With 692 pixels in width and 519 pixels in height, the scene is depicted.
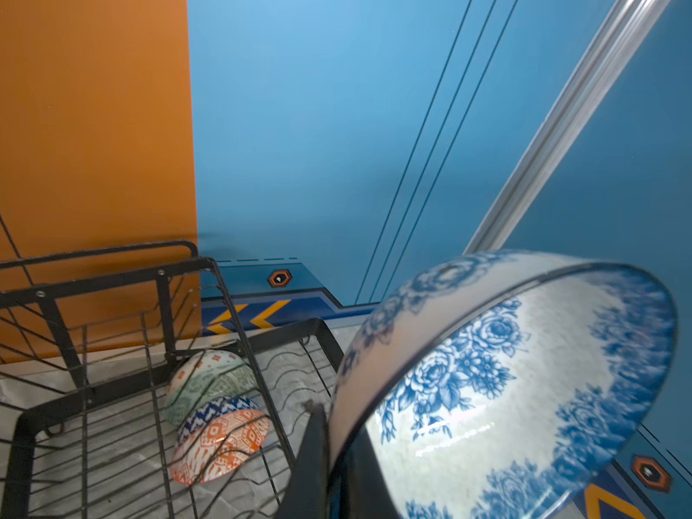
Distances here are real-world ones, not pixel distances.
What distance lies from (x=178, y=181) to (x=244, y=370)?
0.838 feet

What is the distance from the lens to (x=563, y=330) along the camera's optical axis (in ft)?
0.40

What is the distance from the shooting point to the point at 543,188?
57.9 centimetres

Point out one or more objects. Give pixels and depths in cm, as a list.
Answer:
- orange-white diamond bowl (223, 444): 37.1 cm
- pale green bowl (209, 382): 36.3 cm

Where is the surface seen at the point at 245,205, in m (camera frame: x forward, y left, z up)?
(0.421, 0.149, 0.075)

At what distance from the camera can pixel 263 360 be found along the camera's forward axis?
505 millimetres

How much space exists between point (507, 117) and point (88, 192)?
2.062 ft

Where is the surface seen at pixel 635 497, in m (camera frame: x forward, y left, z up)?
(0.475, -0.451, -0.346)

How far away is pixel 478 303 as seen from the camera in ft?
0.21

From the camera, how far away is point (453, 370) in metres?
0.14

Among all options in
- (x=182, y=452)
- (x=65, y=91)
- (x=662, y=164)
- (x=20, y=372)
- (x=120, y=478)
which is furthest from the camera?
(x=662, y=164)

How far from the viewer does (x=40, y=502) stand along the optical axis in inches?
12.75

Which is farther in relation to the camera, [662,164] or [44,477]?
[662,164]

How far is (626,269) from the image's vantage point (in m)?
0.09

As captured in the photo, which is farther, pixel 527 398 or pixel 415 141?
pixel 415 141

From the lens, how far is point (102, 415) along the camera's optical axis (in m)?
0.40

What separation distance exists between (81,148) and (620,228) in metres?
0.75

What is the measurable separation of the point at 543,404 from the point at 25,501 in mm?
501
